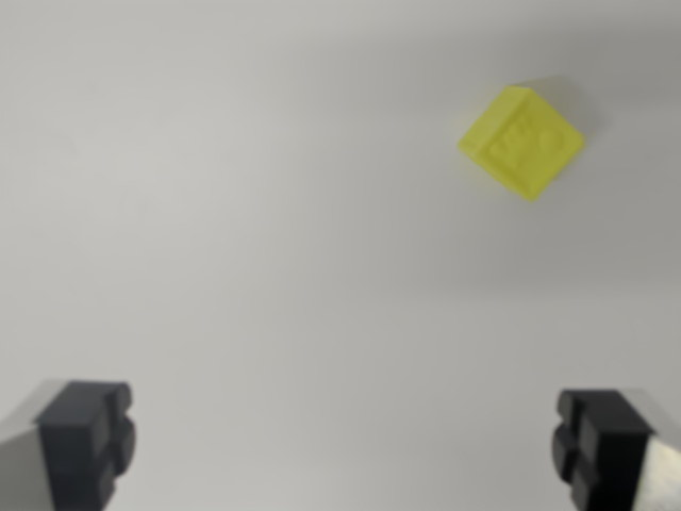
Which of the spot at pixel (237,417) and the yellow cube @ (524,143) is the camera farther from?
The spot at pixel (237,417).

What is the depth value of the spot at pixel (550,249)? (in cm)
I'd estimate 43.4 centimetres.

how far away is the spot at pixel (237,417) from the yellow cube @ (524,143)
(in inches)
I'd say 13.0 inches.

